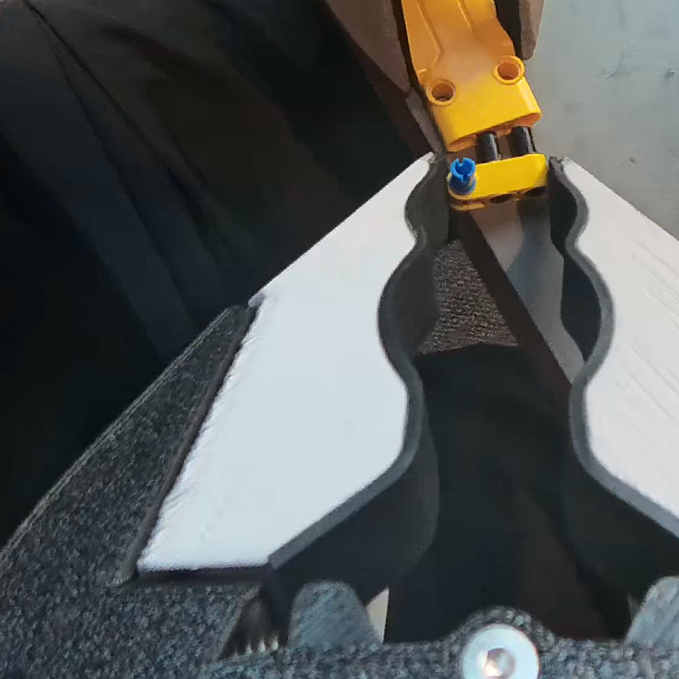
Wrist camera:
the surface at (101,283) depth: 24.6 centimeters
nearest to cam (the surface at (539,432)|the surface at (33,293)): The surface at (33,293)
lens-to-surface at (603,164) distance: 14.3 centimeters
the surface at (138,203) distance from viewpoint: 26.0 centimeters
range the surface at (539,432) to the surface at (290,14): 20.8 centimeters
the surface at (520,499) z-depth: 25.6 centimeters
